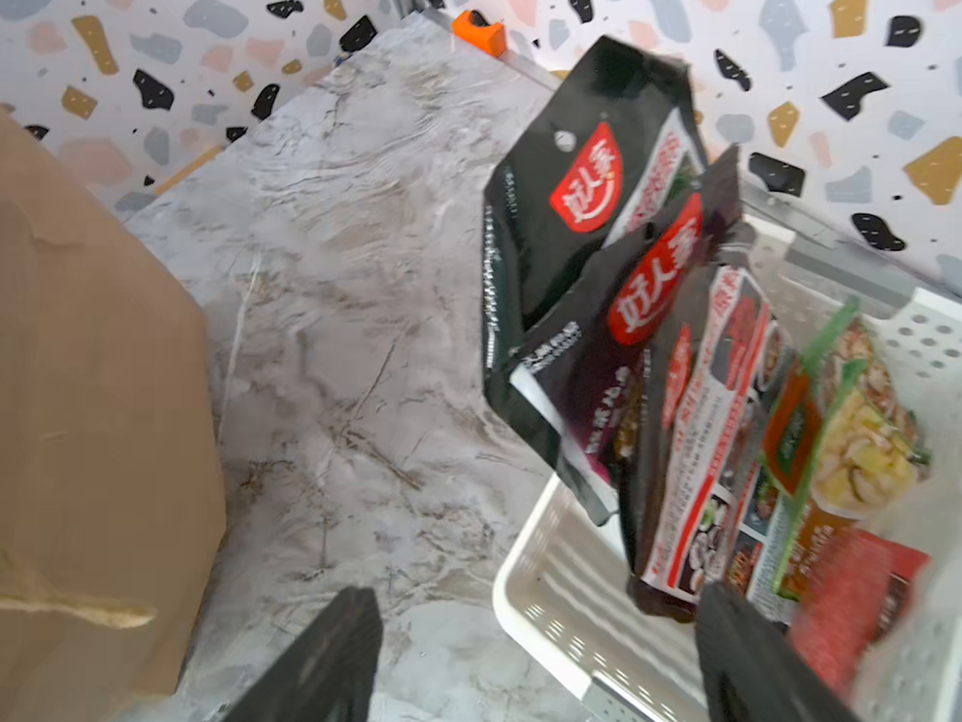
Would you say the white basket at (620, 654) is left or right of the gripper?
right
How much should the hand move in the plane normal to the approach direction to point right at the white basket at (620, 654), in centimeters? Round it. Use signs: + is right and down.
(5, 22)
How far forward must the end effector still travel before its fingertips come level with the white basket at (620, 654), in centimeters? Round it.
13
